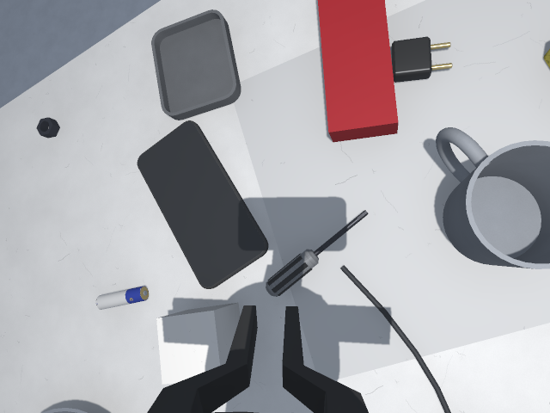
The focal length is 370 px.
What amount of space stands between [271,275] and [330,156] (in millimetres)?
122

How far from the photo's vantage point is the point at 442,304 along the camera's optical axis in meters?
0.299

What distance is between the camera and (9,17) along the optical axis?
162.1cm

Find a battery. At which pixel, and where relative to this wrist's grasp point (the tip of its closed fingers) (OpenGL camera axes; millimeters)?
(122,298), offset (-145, -51, -244)

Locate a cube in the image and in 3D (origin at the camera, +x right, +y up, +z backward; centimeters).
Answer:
[195,340], at (-6.3, -10.6, -30.1)

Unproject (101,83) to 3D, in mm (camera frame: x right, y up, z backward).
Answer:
(-192, 137, -427)

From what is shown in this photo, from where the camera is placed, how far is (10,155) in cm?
45.1

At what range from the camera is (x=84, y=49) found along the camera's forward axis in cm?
148.6

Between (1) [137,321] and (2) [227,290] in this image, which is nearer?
(2) [227,290]

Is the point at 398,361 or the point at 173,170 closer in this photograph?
the point at 398,361

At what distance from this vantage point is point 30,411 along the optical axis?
1.306ft

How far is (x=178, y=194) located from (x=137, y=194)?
5.3 cm

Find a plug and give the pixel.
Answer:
(415, 58)

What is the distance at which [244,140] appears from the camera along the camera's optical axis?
369mm

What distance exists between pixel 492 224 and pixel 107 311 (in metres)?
0.368

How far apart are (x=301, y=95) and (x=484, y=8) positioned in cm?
17.6

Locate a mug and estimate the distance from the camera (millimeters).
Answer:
[523,203], 287 millimeters

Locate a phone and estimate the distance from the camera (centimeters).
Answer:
[202, 206], 36.3 centimeters

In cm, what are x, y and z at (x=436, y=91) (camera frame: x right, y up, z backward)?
(14.2, 10.1, -32.1)

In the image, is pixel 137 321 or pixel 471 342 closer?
pixel 471 342

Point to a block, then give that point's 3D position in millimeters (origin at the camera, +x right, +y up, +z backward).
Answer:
(357, 69), at (71, 116, -315)

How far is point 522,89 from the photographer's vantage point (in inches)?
11.87

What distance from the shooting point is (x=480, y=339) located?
288 millimetres
